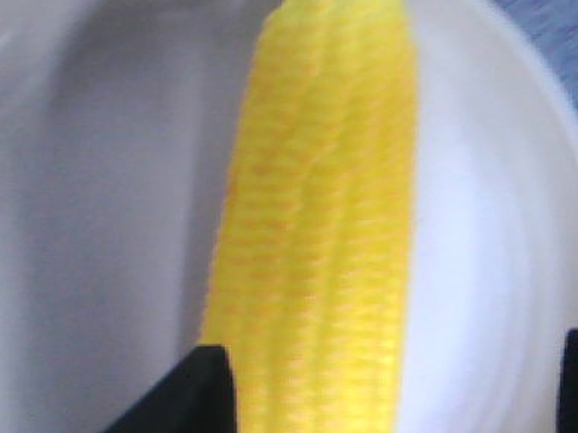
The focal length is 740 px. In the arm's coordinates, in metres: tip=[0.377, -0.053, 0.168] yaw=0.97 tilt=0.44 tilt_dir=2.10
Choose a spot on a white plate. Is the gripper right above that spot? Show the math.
White plate: at (91, 49)
Going straight down, the gripper lands at: (354, 339)
Error right in the image ≈ -0.063 m
Error up in the image ≈ 0.069 m
Image right, in the arm's axes = (cos(yaw), sin(yaw)) = (cos(0.97), sin(0.97)) = (0.565, 0.825)
Image up, in the arm's axes = (-sin(yaw), cos(yaw)) = (-0.825, 0.565)
Move = error right × image right + error up × image up = -0.063 × (0.565, 0.825) + 0.069 × (-0.825, 0.565) = (-0.093, -0.013) m
Goal = tip + move = (0.377, -0.053) + (-0.093, -0.013) = (0.284, -0.066) m
Distance to move = √((-0.093)² + (-0.013)²) = 0.094 m
Lined up (within 0.02 m)? 0.094 ≥ 0.02, so no
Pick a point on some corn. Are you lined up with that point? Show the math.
Corn: at (310, 262)
Going straight down, the gripper lands at: (354, 339)
Error right in the image ≈ -0.010 m
Error up in the image ≈ 0.017 m
Image right, in the arm's axes = (cos(yaw), sin(yaw)) = (cos(0.97), sin(0.97)) = (0.565, 0.825)
Image up, in the arm's axes = (-sin(yaw), cos(yaw)) = (-0.825, 0.565)
Move = error right × image right + error up × image up = -0.010 × (0.565, 0.825) + 0.017 × (-0.825, 0.565) = (-0.020, 0.001) m
Goal = tip + move = (0.377, -0.053) + (-0.020, 0.001) = (0.357, -0.052) m
Distance to move = √((-0.020)² + 0.001²) = 0.02002 m
Lined up (within 0.02 m)? 0.02002 ≥ 0.02, so no
